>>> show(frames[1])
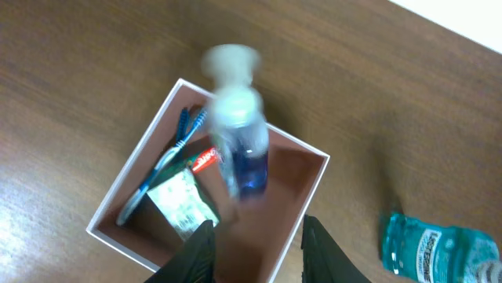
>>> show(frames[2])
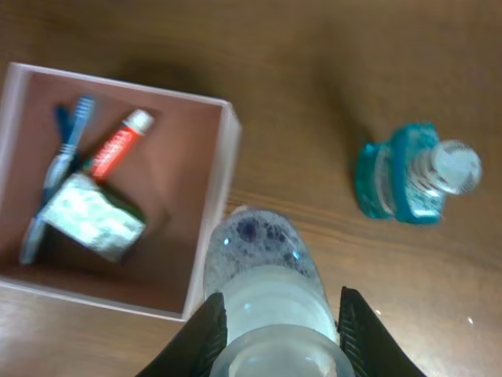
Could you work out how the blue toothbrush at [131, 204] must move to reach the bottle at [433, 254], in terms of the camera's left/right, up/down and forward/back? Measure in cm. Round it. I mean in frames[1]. Right 34 cm; down 4 cm; back 5 cm
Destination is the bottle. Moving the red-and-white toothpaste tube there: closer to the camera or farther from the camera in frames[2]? Closer
